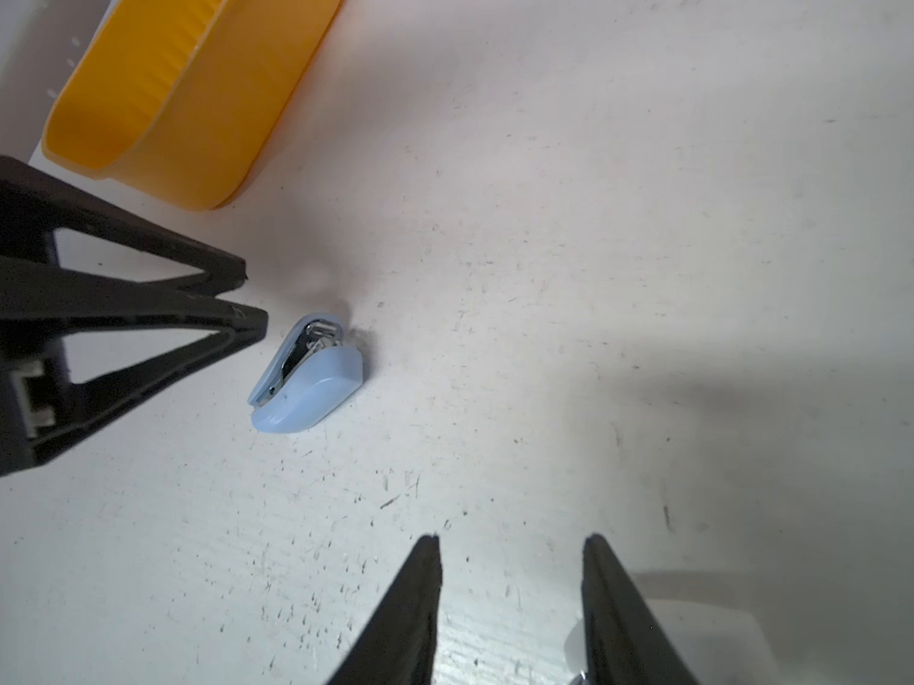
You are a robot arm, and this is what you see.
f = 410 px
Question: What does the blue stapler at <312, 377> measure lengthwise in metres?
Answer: 0.058 metres

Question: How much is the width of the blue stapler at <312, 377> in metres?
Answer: 0.039 metres

